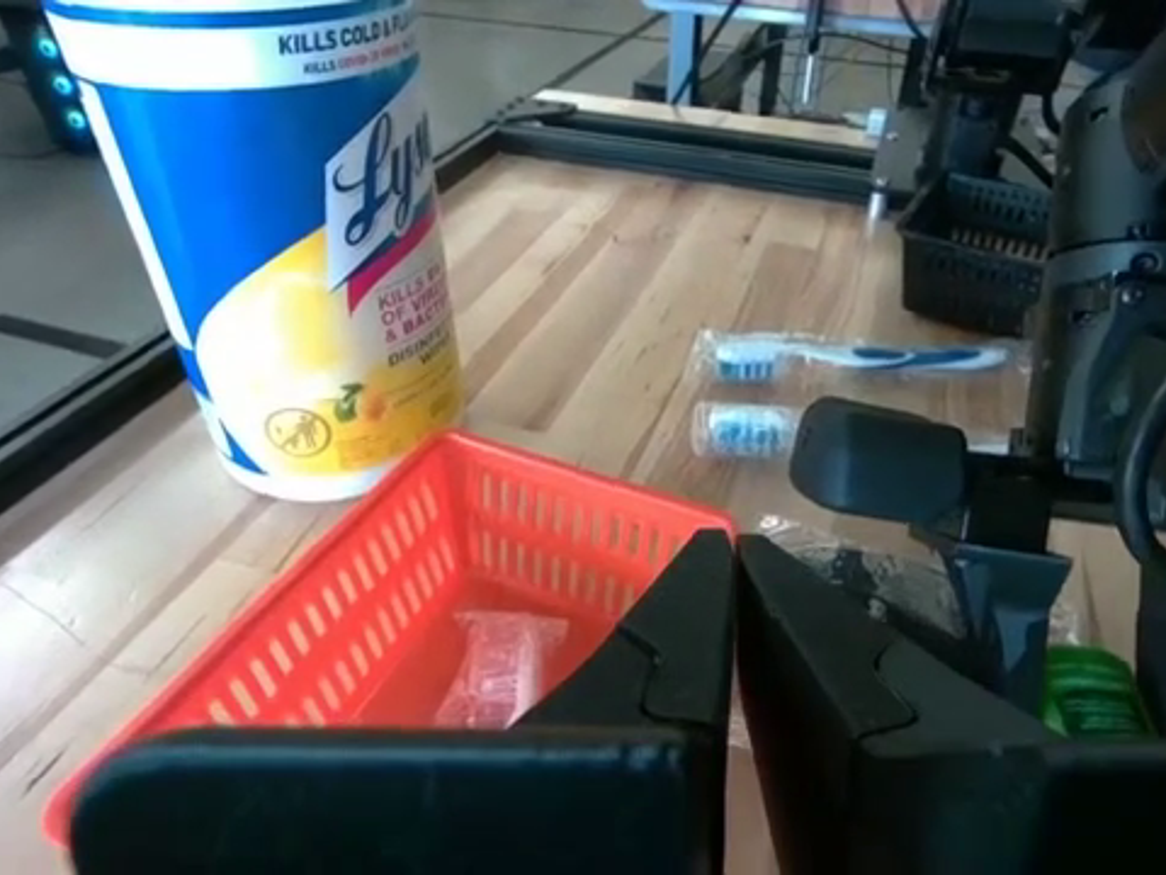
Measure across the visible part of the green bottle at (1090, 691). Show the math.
Actual size ≈ 2.7 cm
Opposite edges: (1048, 691), (1138, 691)
Size in the image = 1138 − 1048 = 90 px
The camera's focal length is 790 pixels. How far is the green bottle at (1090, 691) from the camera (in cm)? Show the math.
Distance from the camera = focal length × actual size / size in the image = 790 × 2.7 / 90 = 23.7 cm
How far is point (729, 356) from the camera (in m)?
0.394
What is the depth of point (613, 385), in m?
0.395
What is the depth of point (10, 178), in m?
2.842
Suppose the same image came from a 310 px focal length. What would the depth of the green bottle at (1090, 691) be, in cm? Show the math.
Distance from the camera = focal length × actual size / size in the image = 310 × 2.7 / 90 = 9.3 cm
